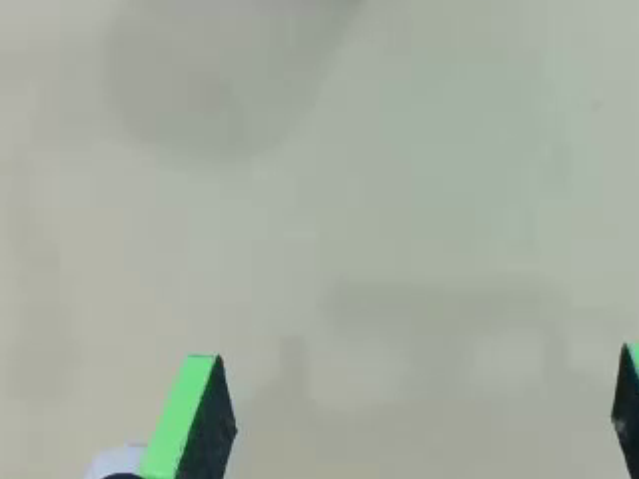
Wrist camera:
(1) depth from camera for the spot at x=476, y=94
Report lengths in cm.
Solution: Around 27.0 cm.
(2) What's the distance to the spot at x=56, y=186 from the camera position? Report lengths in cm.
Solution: Around 26.4 cm.
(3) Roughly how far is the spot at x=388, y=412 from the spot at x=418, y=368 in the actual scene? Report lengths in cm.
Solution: Around 2.0 cm.
